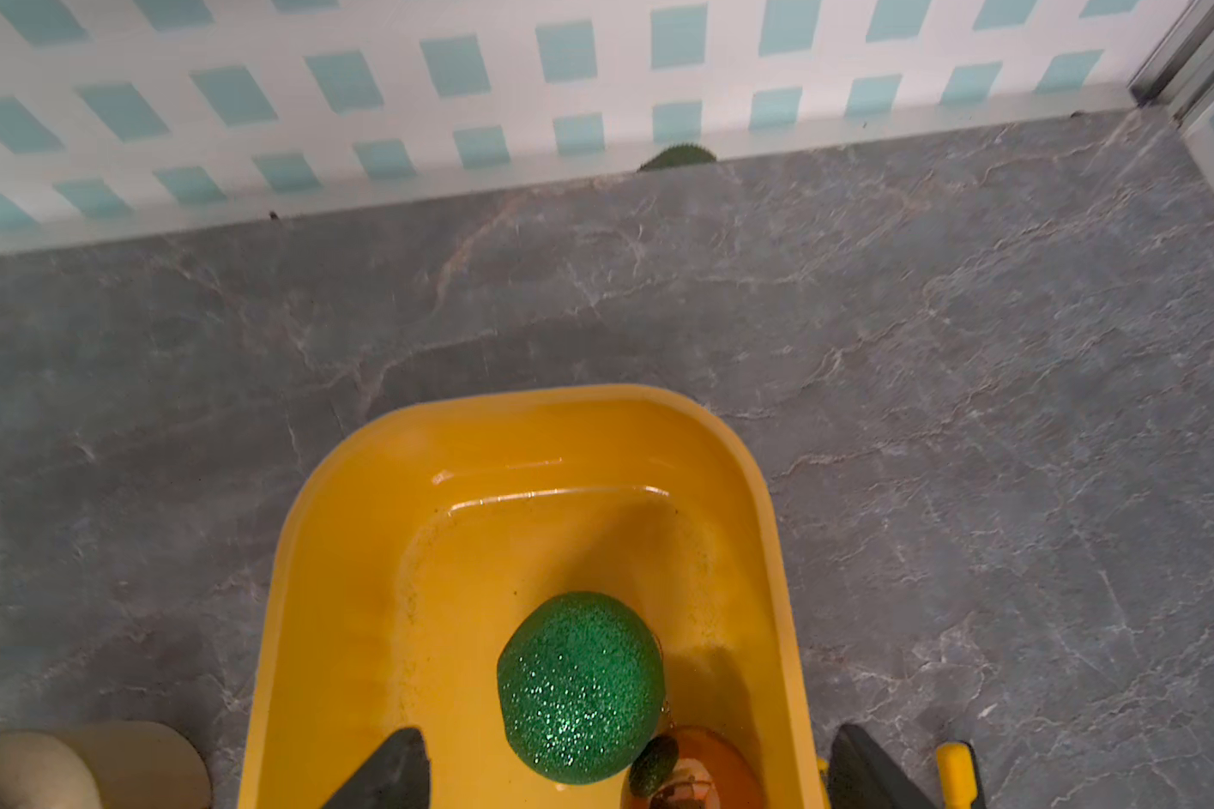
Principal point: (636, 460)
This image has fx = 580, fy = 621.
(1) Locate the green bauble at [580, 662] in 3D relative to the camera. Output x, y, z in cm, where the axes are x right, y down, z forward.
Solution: (-1.7, 6.5, 18.5)
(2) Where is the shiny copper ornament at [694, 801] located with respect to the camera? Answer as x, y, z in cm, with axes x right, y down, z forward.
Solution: (1.9, 10.5, 18.2)
